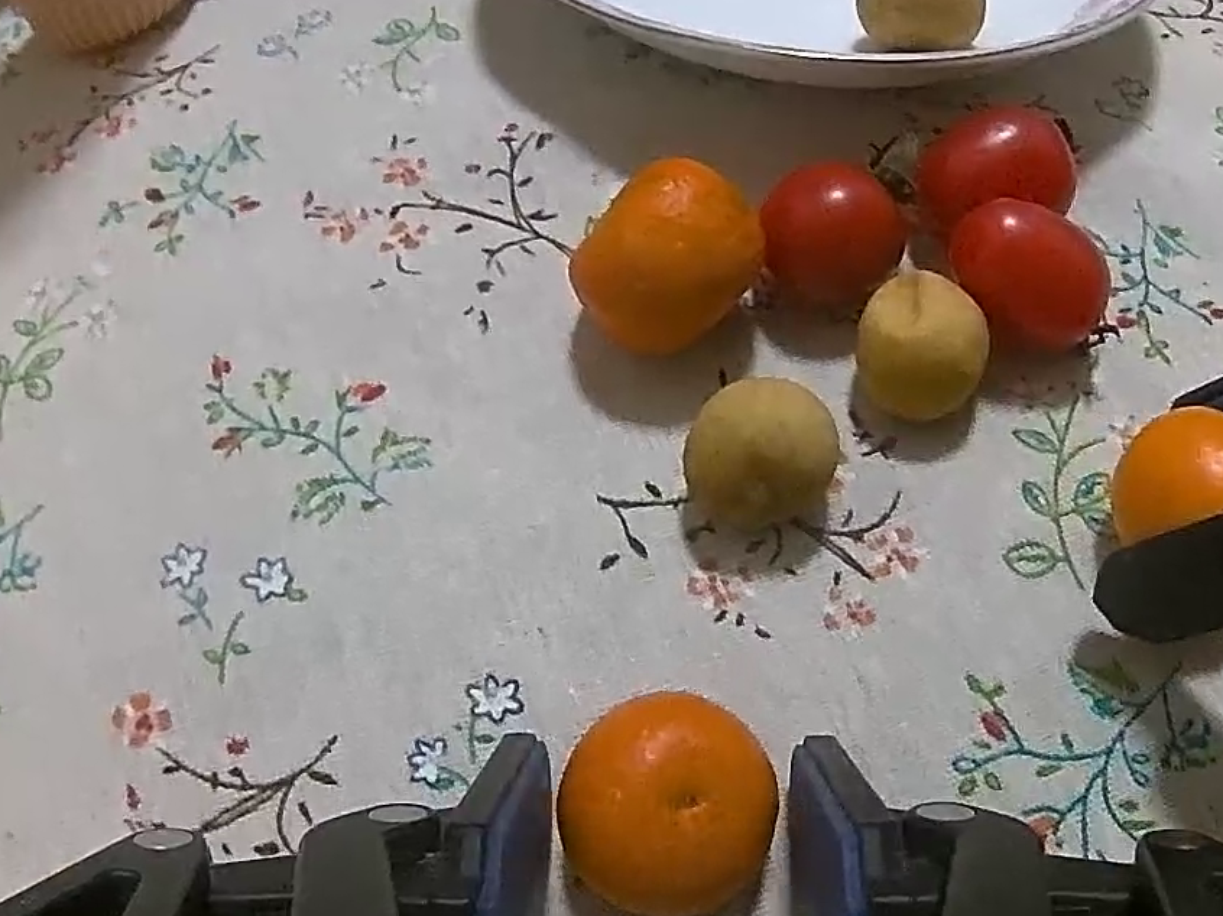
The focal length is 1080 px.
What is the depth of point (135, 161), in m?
0.237
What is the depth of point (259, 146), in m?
0.238
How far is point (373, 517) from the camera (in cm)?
19.0
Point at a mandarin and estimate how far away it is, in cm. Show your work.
Location: (668, 802)
Edges: (560, 784), (774, 827)
Size in the image = √((774 - 560)² + (827 - 784)²) = 218 px
True size ≈ 3.0 cm
Distance = focal length · true size / size in the image = 1080 · 3.0 / 218 = 14.9 cm
